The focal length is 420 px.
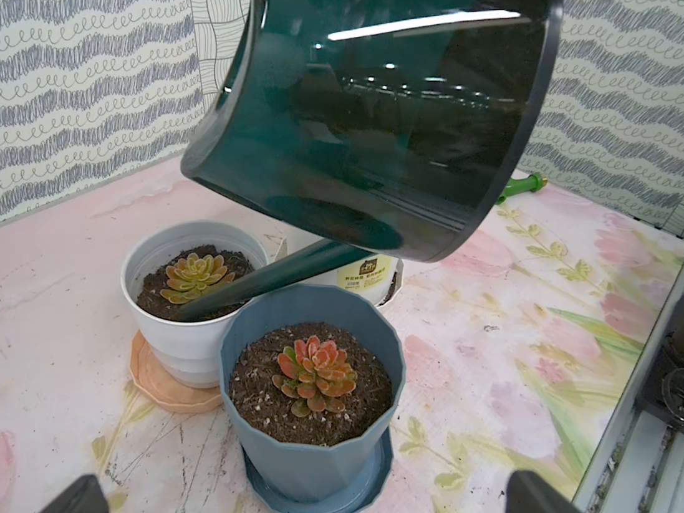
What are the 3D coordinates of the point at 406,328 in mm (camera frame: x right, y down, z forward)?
(73, 78, 501)

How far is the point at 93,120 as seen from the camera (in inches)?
24.57

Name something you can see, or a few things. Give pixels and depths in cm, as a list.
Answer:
- watering can [369, 101]: 19.5 cm

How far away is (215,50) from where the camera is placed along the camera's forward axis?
0.735 metres

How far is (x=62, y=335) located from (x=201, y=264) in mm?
214

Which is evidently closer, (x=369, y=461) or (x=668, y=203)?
(x=369, y=461)

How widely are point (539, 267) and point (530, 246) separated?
0.041 metres

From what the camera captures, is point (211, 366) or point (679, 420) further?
point (679, 420)

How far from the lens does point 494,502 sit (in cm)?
37.3

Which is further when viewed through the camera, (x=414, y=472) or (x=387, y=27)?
(x=414, y=472)

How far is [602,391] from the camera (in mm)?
463

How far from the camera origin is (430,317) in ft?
1.697

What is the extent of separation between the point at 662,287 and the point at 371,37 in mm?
576

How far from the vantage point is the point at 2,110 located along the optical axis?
528 mm

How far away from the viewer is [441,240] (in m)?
0.240

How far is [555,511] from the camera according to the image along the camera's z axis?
8.3cm

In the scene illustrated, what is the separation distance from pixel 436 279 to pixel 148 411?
37.2cm

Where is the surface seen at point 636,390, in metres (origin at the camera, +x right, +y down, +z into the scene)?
(0.303, 0.130, 0.463)
